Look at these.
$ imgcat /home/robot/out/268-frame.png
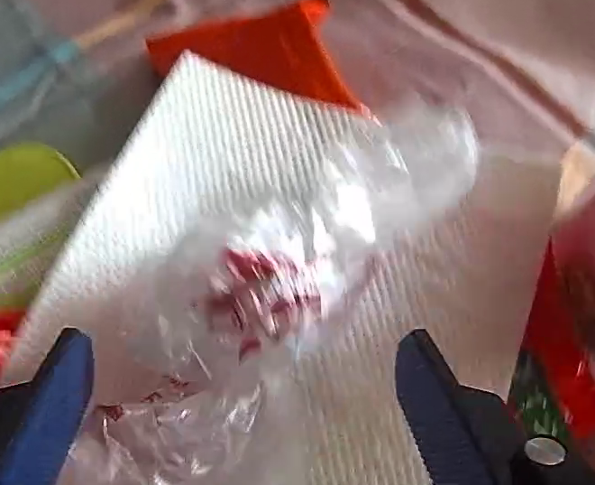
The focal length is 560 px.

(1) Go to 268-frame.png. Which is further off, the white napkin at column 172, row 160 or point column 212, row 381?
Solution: Between the white napkin at column 172, row 160 and point column 212, row 381, the object deeper in the scene is the white napkin at column 172, row 160.
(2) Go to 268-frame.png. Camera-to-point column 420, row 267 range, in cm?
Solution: The distance from the camera to point column 420, row 267 is 16.3 cm.
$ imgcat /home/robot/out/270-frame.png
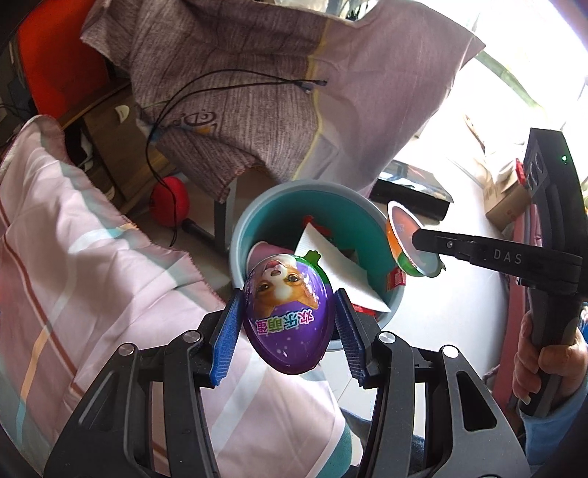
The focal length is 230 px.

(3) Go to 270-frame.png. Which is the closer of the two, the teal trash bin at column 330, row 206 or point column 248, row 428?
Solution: Between the teal trash bin at column 330, row 206 and point column 248, row 428, the one that comes first in depth is point column 248, row 428.
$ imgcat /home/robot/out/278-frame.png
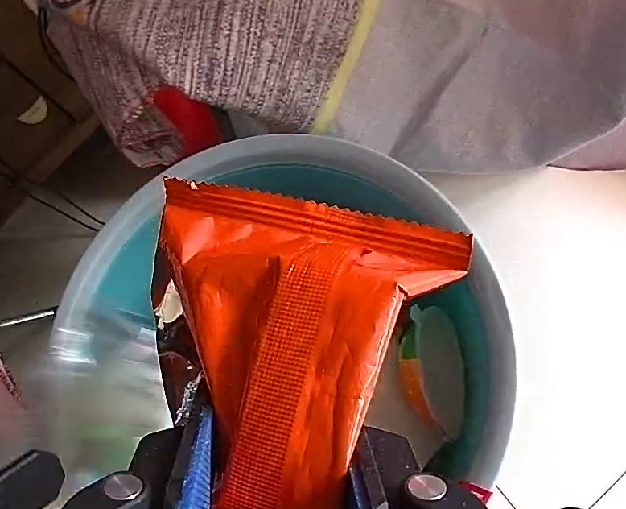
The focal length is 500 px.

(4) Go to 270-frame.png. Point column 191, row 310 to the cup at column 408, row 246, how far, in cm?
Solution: The estimated distance from the cup at column 408, row 246 to point column 191, row 310 is 18.4 cm.
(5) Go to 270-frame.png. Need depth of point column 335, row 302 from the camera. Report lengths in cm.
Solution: Seen from the camera, point column 335, row 302 lies at a depth of 11.2 cm.
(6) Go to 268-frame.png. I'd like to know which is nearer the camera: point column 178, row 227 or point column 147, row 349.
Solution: Out of point column 178, row 227 and point column 147, row 349, closest to the camera is point column 147, row 349.
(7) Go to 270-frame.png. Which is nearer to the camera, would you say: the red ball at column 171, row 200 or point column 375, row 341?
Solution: Looking at the red ball at column 171, row 200 and point column 375, row 341, what sits nearer the lens is point column 375, row 341.
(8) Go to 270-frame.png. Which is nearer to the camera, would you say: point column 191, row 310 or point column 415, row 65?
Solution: Between point column 191, row 310 and point column 415, row 65, the lens is nearest to point column 191, row 310.
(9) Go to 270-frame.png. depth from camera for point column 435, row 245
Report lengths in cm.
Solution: Point column 435, row 245 has a depth from the camera of 15.3 cm.
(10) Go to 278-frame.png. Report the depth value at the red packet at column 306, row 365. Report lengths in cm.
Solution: The distance from the camera to the red packet at column 306, row 365 comes out to 9.5 cm.
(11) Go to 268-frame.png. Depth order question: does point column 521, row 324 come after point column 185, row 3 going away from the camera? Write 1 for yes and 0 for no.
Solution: 0
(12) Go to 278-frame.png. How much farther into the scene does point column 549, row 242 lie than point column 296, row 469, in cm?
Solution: Along the optical axis, point column 549, row 242 is offset behind point column 296, row 469 by 53.4 cm.
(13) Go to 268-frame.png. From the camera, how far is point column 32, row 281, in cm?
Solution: Point column 32, row 281 sits 14.0 cm from the camera.
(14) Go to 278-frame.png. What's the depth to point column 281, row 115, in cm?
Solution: The depth of point column 281, row 115 is 29.7 cm.
